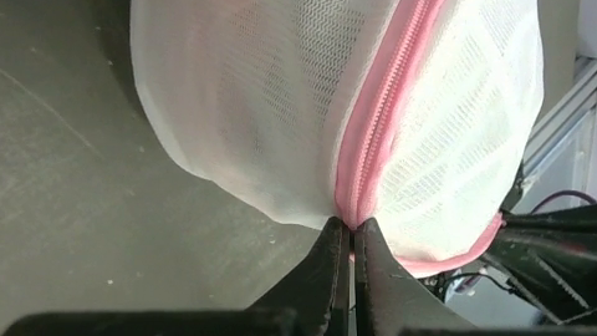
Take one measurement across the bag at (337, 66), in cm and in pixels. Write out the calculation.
True span ≈ 16.6 cm
Edges: (131, 22), (538, 110)
Apparent span = √((538 - 131)² + (110 - 22)²) = 416 px
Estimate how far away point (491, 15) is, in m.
0.145
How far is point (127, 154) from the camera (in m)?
0.252
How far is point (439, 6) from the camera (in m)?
0.129
